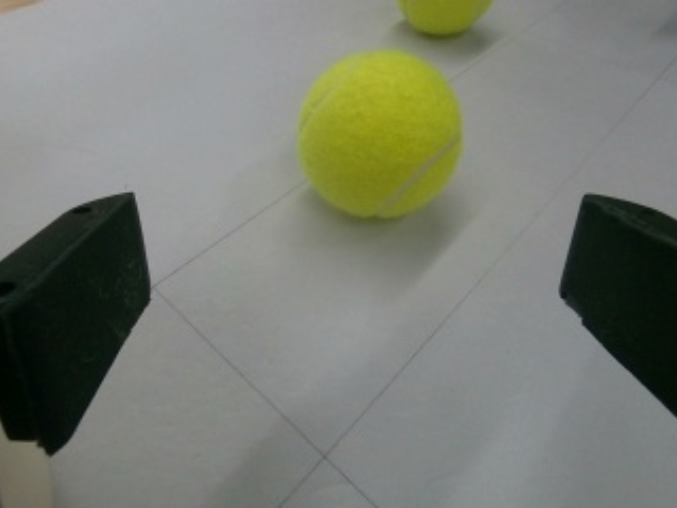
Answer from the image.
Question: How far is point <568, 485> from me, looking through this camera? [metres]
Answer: approx. 0.133 metres

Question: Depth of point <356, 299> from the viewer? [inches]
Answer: approx. 6.8 inches

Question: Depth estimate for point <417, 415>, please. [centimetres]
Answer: approx. 14.5 centimetres

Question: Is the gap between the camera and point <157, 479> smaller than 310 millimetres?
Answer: yes

